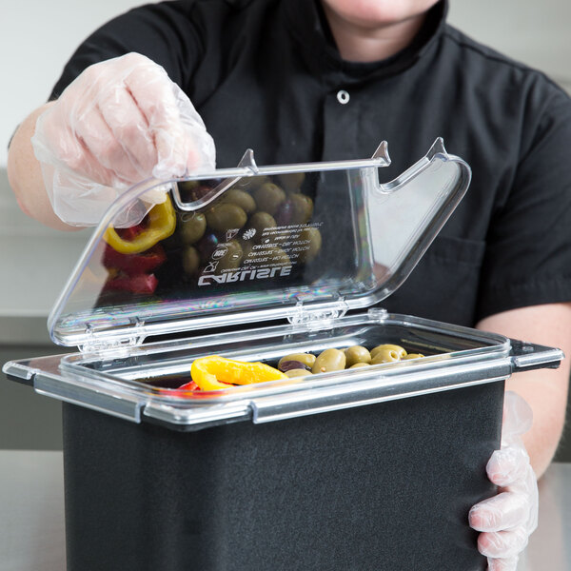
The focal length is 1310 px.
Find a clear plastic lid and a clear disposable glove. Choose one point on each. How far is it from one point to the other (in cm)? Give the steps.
Clear plastic lid: pixel (257, 247), depth ≈ 88.4 cm
Clear disposable glove: pixel (117, 137), depth ≈ 87.0 cm
Gap in the image plane ≈ 11.8 cm
Depth gap = 88.4 − 87.0 = 1.4 cm
Total distance = √(gap in the image plane² + depth gap²) = √(11.8² + 1.4²) = 11.9 cm
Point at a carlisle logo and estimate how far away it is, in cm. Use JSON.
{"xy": [246, 275], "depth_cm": 89.8}
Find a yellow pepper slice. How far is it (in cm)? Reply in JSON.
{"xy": [230, 372], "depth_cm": 84.9}
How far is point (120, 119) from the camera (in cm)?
86.5
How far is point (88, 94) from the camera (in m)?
0.884
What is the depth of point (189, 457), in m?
0.733
